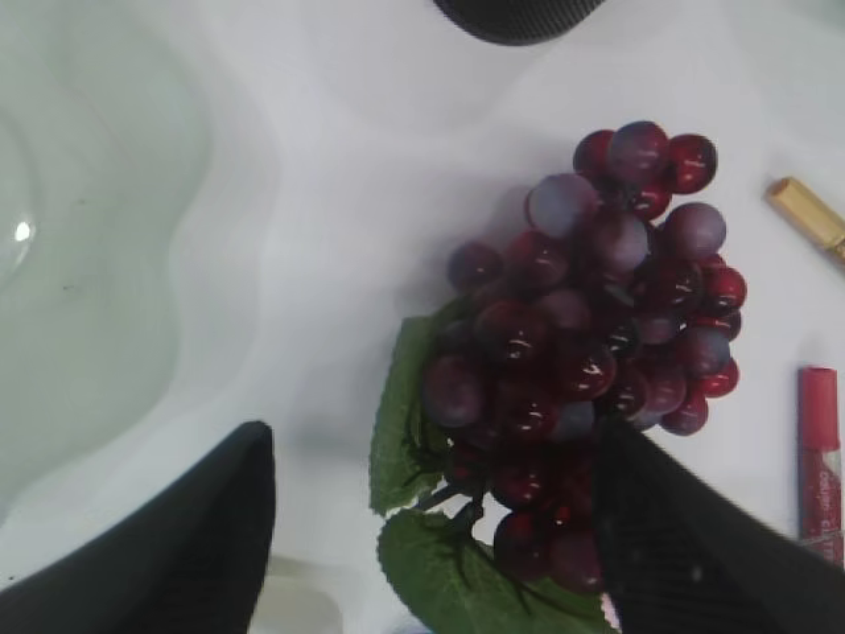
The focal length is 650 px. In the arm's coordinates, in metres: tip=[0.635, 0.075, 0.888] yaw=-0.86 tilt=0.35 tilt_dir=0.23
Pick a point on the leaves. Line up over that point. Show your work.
Leaves: at (408, 462)
Spot straight below the gripper: (398, 401)
Offset right in the picture ≈ 0.004 m
Offset up in the picture ≈ -0.019 m
Picture right, in the arm's axes = (cos(yaw), sin(yaw)) = (cos(-0.86), sin(-0.86)) = (0.652, -0.758)
Picture up, in the arm's axes = (-sin(yaw), cos(yaw)) = (0.758, 0.652)
Move = offset right * picture right + offset up * picture up = 0.004 * (0.652, -0.758) + (-0.019) * (0.758, 0.652) = (-0.012, -0.015) m
Goal = tip + move = (0.635, 0.075) + (-0.012, -0.015) = (0.623, 0.060) m
Length of the move = sqrt((-0.012)^2 + (-0.015)^2) = 0.019 m
Lined up before the move (within 0.02 m)? 0.019 < 0.02, so yes
